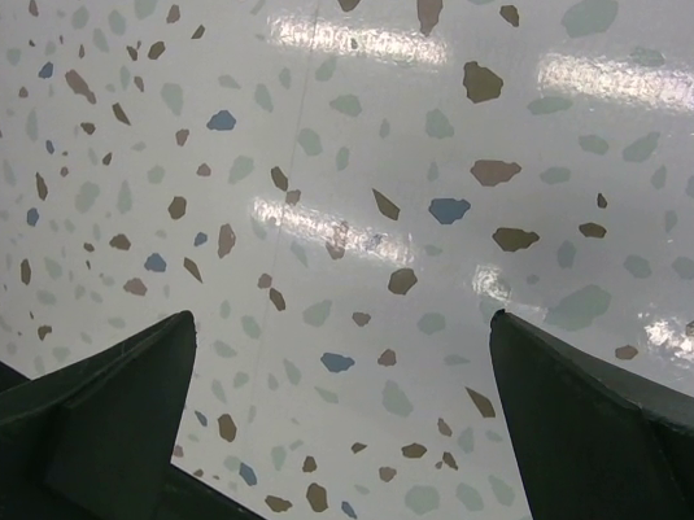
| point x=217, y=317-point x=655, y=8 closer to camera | point x=655, y=8 |
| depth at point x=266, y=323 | 292 mm |
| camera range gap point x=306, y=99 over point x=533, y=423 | 141 mm |
